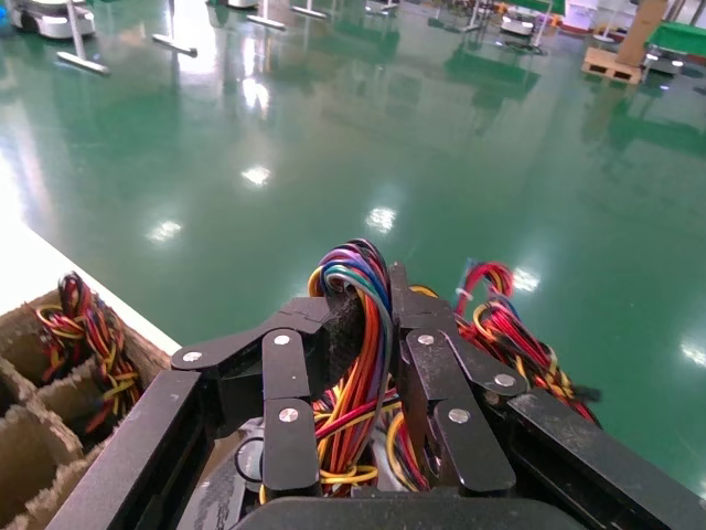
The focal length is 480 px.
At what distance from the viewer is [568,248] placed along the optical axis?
223.3 cm

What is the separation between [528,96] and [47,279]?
3712 mm

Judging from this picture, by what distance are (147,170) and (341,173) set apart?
3.120 feet

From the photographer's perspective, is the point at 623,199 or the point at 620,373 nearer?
the point at 620,373

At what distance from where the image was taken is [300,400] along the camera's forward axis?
0.09m

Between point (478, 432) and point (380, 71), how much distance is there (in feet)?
13.21

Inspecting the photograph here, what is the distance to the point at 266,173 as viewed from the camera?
2.42 meters

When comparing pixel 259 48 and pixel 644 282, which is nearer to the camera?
pixel 644 282

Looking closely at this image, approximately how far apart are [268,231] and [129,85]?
1.69 meters

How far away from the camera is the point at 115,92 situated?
9.432ft

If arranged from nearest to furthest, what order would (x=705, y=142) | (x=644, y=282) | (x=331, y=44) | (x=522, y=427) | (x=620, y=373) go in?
(x=522, y=427), (x=620, y=373), (x=644, y=282), (x=705, y=142), (x=331, y=44)

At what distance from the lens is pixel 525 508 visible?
6.3 cm

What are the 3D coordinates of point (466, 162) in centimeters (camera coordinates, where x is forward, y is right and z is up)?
(279.2, 64.9, 58.8)

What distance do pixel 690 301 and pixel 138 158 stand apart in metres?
2.59

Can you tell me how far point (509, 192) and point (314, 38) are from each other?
2601 millimetres

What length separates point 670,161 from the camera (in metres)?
3.11

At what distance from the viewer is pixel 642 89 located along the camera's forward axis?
4.27 m

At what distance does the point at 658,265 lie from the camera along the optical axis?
86.96 inches

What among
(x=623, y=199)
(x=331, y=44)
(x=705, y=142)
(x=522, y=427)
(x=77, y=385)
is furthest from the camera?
(x=331, y=44)

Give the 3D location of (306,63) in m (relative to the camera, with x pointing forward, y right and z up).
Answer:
(3.729, -0.366, 1.558)

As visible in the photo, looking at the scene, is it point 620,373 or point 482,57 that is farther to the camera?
point 482,57

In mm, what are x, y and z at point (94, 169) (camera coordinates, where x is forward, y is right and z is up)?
(2234, -1217, 448)

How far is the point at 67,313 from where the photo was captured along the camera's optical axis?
1.554ft
